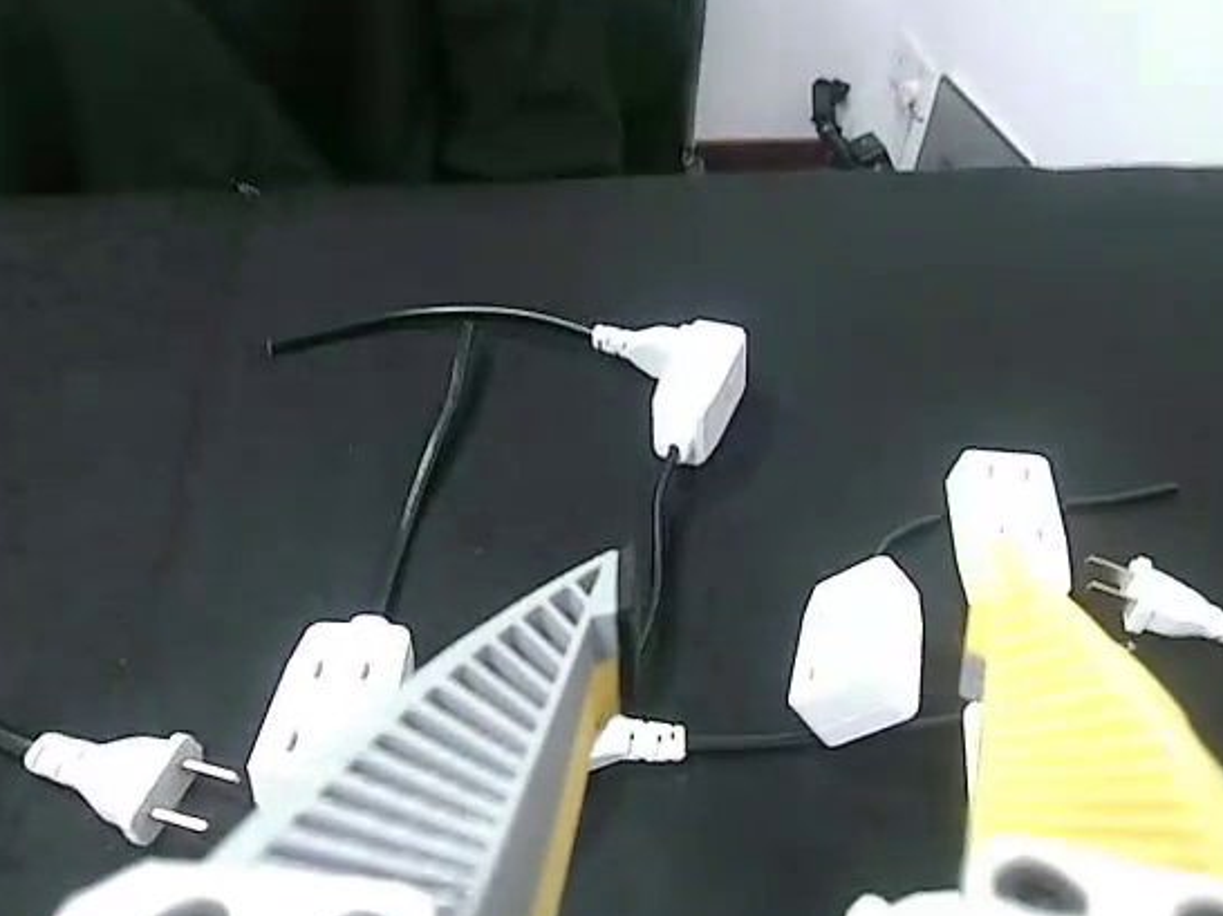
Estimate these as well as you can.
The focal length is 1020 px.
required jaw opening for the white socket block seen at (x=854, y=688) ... 3 cm
